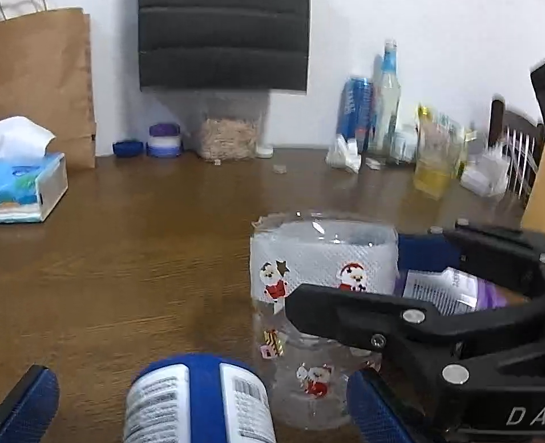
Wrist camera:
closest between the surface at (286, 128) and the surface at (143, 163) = The surface at (143, 163).
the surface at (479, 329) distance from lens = 86 millimetres.
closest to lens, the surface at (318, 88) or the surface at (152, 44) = The surface at (152, 44).
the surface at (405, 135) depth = 769 millimetres.
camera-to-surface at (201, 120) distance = 542 millimetres.
